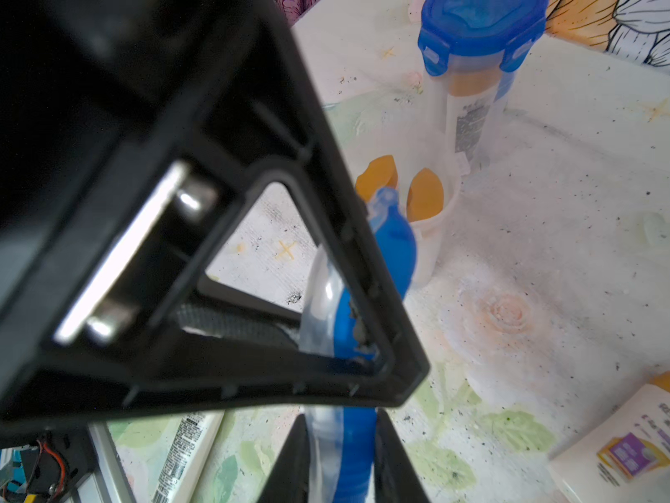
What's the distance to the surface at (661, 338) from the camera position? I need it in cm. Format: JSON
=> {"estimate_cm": 22.7}
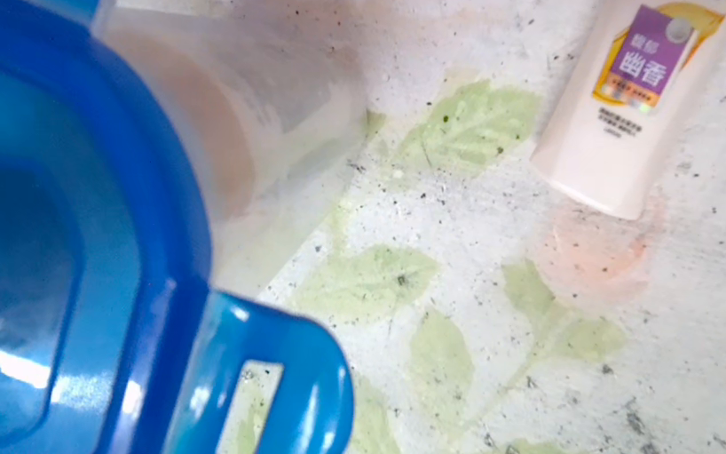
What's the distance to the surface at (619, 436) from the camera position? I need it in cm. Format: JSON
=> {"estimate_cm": 23.7}
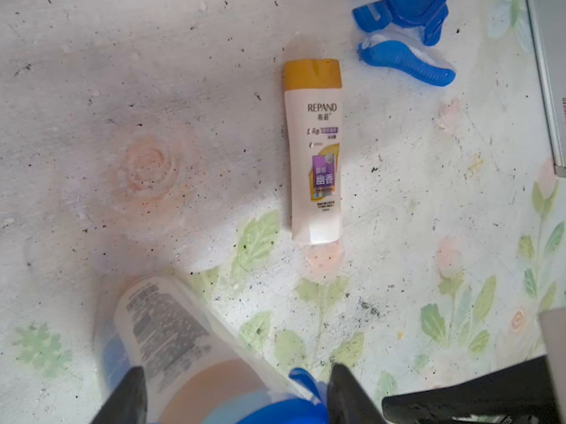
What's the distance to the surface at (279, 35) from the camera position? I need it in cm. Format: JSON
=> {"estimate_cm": 25.6}
